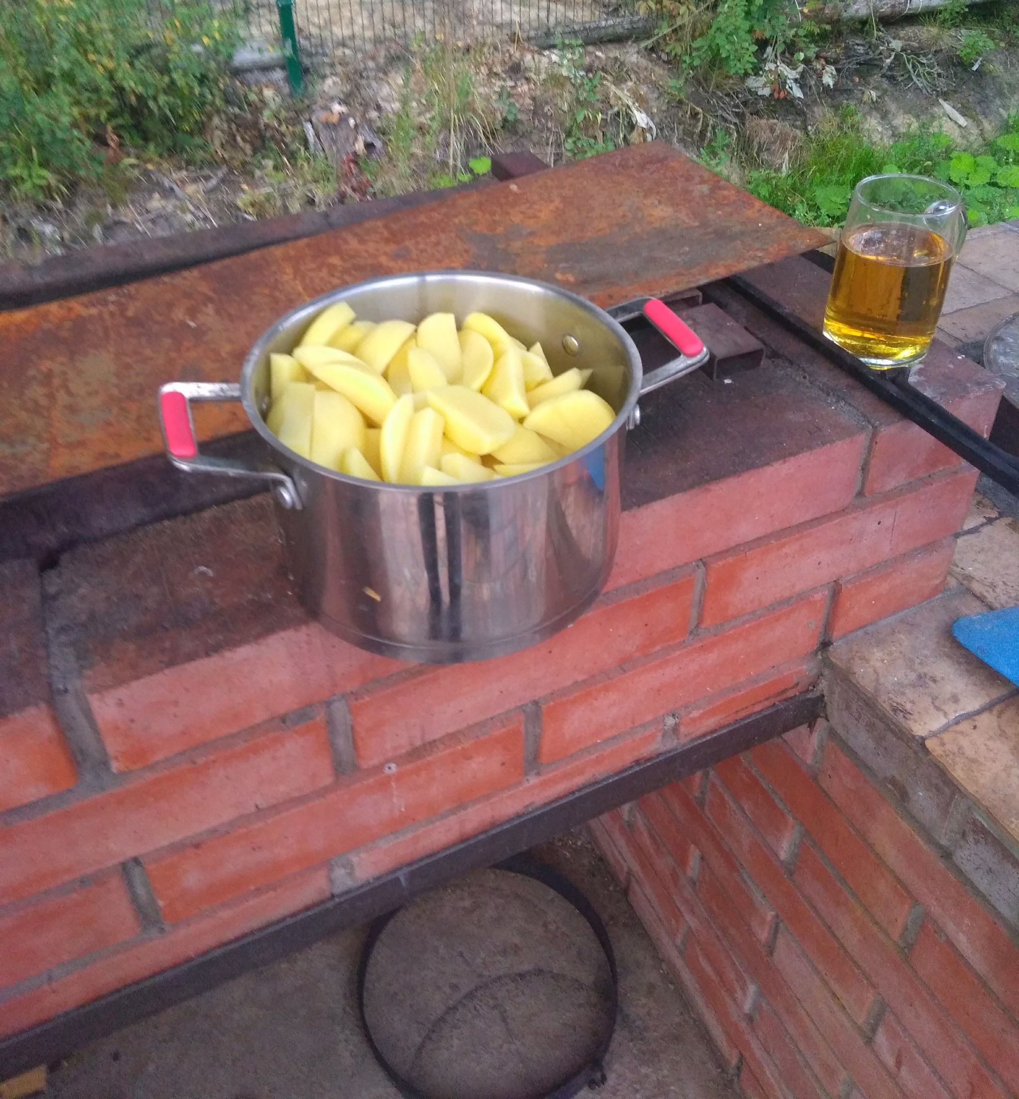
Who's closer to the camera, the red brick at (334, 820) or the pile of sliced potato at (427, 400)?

The closer one is the pile of sliced potato.

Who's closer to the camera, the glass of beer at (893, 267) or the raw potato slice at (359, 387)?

The closer one is the raw potato slice.

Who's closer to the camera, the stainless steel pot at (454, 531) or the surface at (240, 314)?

The closer one is the stainless steel pot at (454, 531).

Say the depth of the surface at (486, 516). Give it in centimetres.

84.1 centimetres or so.

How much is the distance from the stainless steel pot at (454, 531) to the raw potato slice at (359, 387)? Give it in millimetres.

Roughly 125 millimetres in a straight line.

